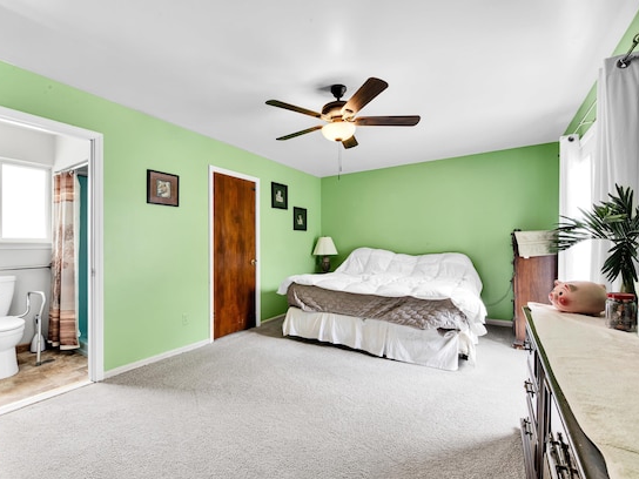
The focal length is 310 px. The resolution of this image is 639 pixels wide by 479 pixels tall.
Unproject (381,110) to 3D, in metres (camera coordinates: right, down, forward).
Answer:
(0.57, -1.20, 2.98)

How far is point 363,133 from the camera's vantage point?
3.61 metres

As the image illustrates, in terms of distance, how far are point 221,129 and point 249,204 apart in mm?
1115

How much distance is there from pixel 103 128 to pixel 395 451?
3.23 m

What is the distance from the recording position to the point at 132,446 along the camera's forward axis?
174 cm

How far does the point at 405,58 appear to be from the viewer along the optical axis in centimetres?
215

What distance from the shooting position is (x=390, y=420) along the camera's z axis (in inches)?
81.5

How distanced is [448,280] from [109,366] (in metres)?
3.77

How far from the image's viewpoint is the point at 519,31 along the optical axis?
1916mm

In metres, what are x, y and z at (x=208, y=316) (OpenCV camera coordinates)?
(-1.30, 0.90, 3.59)

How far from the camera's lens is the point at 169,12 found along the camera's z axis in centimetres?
167

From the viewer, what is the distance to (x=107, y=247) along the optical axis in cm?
261

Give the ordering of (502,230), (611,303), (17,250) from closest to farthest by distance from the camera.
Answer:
(611,303), (17,250), (502,230)

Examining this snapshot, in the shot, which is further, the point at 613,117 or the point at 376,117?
the point at 376,117

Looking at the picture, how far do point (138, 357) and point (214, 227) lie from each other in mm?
1577

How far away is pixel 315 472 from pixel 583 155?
11.6ft

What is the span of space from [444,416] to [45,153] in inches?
186

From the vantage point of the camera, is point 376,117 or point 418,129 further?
point 418,129

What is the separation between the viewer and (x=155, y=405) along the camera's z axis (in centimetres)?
219

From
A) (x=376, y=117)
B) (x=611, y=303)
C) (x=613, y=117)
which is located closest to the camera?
(x=611, y=303)

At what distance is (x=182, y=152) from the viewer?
10.9 ft

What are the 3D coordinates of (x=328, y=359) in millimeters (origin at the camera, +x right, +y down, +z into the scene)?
(79, 1196, 3122)

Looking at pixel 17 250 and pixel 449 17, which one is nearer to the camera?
pixel 449 17
